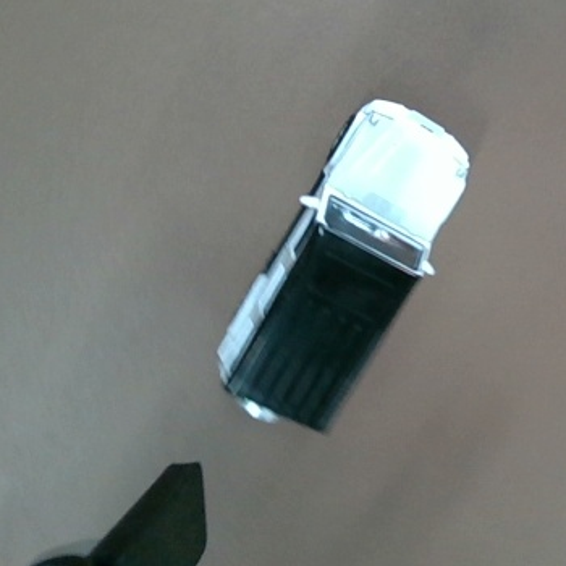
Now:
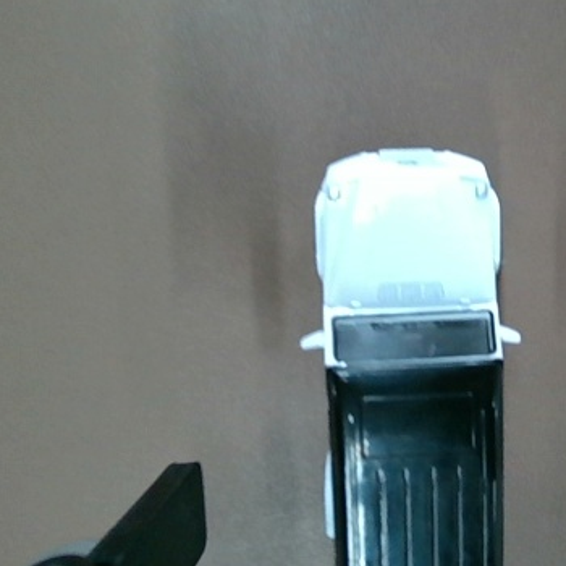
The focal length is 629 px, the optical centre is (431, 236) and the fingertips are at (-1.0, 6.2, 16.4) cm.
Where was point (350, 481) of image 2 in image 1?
[285, 295]
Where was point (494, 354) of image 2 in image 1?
[417, 271]
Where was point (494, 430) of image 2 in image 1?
[392, 317]
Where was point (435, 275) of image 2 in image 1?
[404, 206]
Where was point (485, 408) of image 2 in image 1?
[396, 299]
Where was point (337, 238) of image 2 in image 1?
[359, 147]
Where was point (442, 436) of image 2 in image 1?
[360, 302]
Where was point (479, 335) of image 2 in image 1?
[410, 256]
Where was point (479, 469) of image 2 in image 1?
[371, 335]
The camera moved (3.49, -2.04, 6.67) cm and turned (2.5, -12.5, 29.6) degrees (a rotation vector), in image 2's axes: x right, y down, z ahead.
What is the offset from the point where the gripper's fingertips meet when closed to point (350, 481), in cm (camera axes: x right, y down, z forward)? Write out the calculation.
Same point in image 1: (285, 295)
Lens distortion: small
Without the rotation = (285, 295) rotated by (-2.5, 12.5, -29.6) degrees = (472, 350)
Disparity in y = 350 - 481 = -131 px
Pixels from centre = 350 - 236 = 114 px
Depth = (focal length * move down - pixels from centre * move ahead) / disparity = (629 * (-2.04) - 114 * 6.67) / (-131) = (-1283.16 - 760.38) / (-131) = -2043.54 / (-131) = 15.6 cm
Right of the camera = (x - centre x) * depth / focal length = (350 - 431) * 15.6 / 629 = -2.0 cm
Down from the camera = (y - centre y) * depth / focal length = (481 - 236) * 15.6 / 629 = 6.1 cm
From the fingertips = (right, down, depth) - fingertips = (-2.0, 6.1, 15.6) - (-1.0, 6.2, 16.4) = (-1.0, -0.1, -0.8) cm
Between the fingers? yes
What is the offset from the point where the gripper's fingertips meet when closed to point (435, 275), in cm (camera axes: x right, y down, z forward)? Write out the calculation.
Same point in image 1: (404, 206)
Lens distortion: small
Without the rotation = (404, 206) rotated by (-2.5, 12.5, -29.6) degrees = (532, 215)
Disparity in x = 532 - 435 = 97 px
Pixels from centre = 532 - 431 = 101 px
Depth = (focal length * move right - pixels from centre * move ahead) / disparity = (629 * 3.49 - 101 * 6.67) / 97 = (2195.21 - 673.67) / 97 = 1521.54 / 97 = 15.7 cm
Right of the camera = (x - centre x) * depth / focal length = (435 - 431) * 15.7 / 629 = 0.1 cm
Down from the camera = (y - centre y) * depth / focal length = (275 - 236) * 15.7 / 629 = 1.0 cm
From the fingertips = (right, down, depth) - fingertips = (0.1, 1.0, 15.7) - (-1.0, 6.2, 16.4) = (1.1, -5.2, -0.7) cm
Between the fingers? no
